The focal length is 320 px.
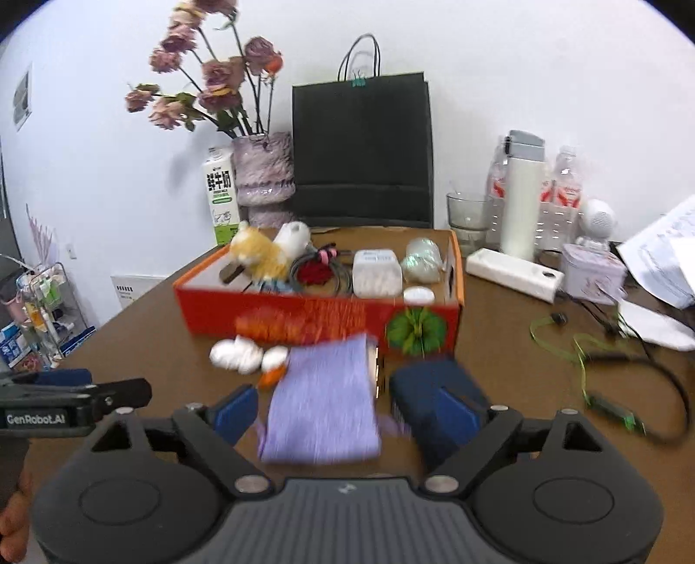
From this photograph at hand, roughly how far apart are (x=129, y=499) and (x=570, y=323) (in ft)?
1.47

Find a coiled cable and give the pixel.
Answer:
(322, 271)

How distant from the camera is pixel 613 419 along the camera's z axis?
211 mm

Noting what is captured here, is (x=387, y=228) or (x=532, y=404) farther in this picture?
(x=387, y=228)

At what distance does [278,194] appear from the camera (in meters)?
0.59

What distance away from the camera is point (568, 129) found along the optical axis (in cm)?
43.5

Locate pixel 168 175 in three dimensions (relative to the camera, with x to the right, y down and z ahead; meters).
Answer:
(-0.516, -0.390, 0.763)

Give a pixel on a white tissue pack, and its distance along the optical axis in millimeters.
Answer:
(376, 273), 416 millimeters

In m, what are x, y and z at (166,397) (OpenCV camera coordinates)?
(-0.187, 0.088, 0.286)

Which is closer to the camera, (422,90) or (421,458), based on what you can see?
(421,458)

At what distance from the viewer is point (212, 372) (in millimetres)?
320

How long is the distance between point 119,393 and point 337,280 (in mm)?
337

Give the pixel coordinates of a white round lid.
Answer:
(419, 296)

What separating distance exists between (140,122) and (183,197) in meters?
0.31

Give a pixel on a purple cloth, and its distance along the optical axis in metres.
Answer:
(323,403), 0.251 metres

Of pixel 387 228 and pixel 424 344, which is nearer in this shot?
pixel 424 344

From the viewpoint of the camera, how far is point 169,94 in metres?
0.63

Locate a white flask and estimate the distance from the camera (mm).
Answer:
(521, 195), 423 mm

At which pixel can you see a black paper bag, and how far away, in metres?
[362, 147], 0.499 metres

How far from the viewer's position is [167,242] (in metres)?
0.89

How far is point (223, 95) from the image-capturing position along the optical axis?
422mm

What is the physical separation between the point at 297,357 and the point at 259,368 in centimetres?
4.1

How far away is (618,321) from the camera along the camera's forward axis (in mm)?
331
